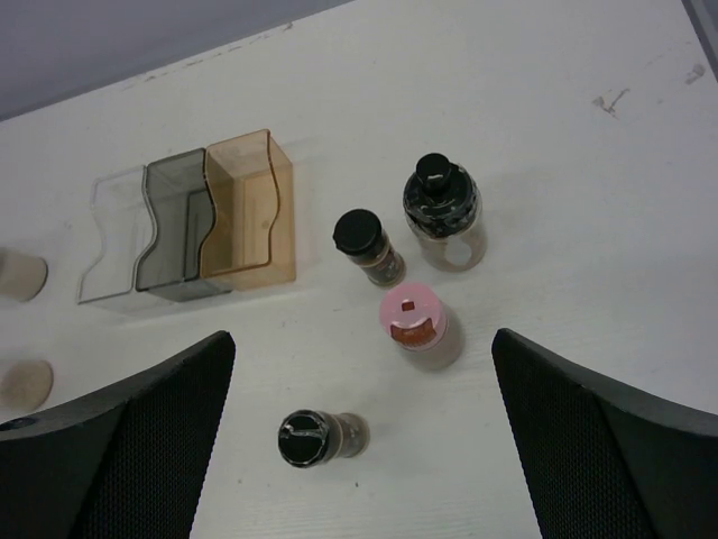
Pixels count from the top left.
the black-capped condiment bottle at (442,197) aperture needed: 60 millimetres
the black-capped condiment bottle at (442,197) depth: 334 millimetres
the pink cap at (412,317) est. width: 51 millimetres
